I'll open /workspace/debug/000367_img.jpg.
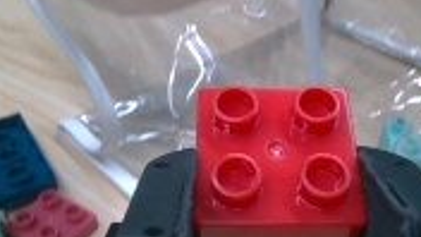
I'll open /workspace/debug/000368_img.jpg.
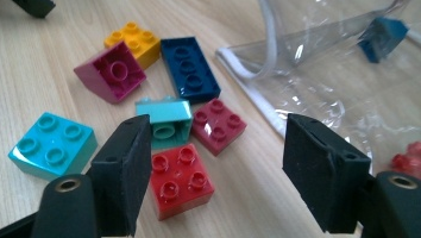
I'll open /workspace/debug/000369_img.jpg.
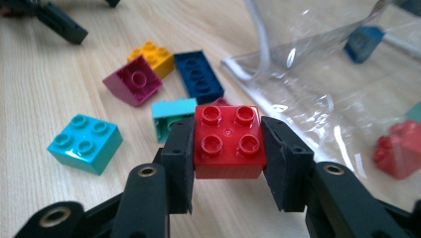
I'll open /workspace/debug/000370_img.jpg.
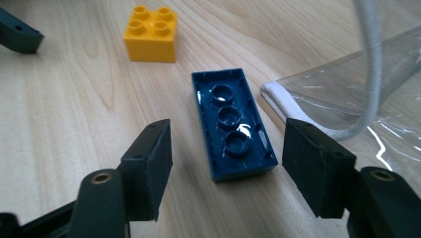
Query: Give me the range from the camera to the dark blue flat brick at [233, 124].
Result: around 0.11 m
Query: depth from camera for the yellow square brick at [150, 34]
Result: around 0.14 m
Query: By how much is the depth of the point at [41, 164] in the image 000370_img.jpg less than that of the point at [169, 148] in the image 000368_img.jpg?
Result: 0.06 m
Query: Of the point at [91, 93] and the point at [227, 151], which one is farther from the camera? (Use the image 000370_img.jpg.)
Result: the point at [91, 93]
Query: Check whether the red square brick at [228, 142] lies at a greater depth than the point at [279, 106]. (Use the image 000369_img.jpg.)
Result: no
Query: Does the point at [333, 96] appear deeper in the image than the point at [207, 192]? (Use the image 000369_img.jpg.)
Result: yes
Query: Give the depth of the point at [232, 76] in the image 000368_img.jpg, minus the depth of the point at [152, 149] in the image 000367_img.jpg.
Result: -0.09 m
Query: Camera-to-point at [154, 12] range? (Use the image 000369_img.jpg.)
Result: around 0.30 m
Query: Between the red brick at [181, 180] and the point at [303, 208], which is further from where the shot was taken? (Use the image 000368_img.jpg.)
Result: the point at [303, 208]
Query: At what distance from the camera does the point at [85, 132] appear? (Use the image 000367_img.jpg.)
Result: around 0.30 m
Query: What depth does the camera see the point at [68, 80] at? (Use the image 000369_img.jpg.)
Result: around 0.20 m
